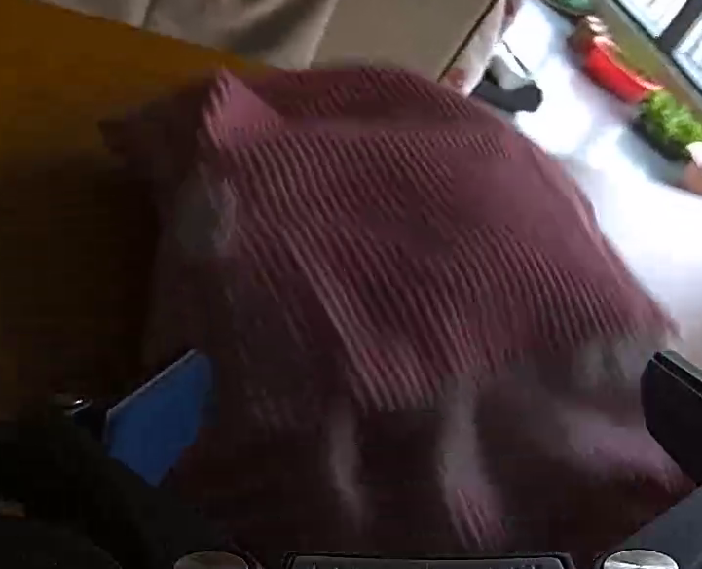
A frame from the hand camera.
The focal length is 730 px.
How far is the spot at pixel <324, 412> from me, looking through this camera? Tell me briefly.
It's 6.8 in away.

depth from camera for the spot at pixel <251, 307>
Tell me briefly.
Depth: 7.1 in.

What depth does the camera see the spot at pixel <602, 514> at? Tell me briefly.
7.0 in.

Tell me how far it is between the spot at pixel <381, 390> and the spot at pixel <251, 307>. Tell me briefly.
It's about 1.5 in.

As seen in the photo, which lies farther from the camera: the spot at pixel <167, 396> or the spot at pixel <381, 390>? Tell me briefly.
The spot at pixel <381, 390> is further away.

